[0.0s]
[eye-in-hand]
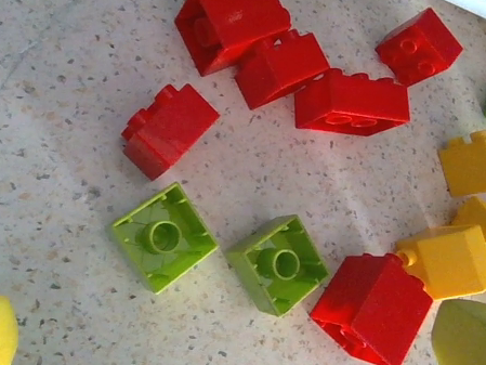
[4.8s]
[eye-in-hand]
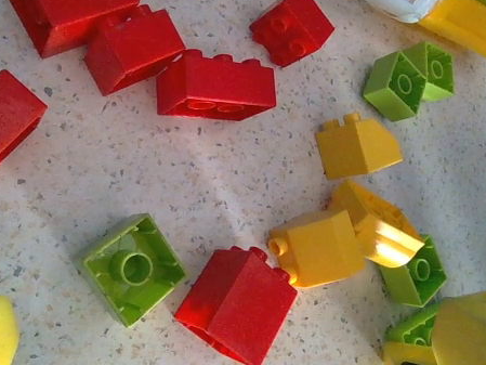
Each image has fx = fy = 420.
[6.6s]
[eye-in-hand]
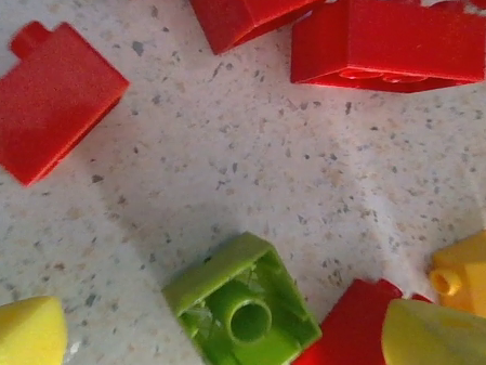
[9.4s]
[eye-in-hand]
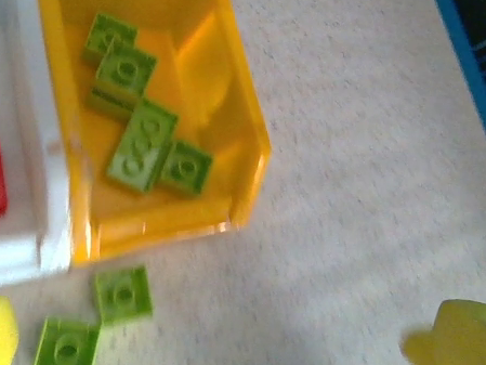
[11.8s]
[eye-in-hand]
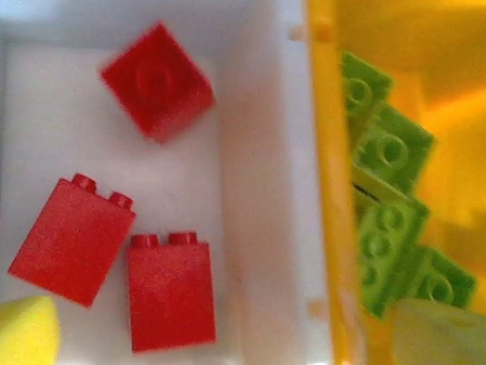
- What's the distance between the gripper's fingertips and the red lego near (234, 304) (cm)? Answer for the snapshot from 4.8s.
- Approx. 8 cm.
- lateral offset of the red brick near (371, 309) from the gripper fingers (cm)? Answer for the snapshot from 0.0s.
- Right by 6 cm.
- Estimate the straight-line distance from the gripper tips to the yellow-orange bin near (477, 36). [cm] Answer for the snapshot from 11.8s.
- Approx. 19 cm.
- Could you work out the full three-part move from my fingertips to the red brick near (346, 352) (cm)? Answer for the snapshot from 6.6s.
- Right by 4 cm, down by 4 cm, forward by 2 cm.
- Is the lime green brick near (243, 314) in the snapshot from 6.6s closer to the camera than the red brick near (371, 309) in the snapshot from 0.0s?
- Yes.
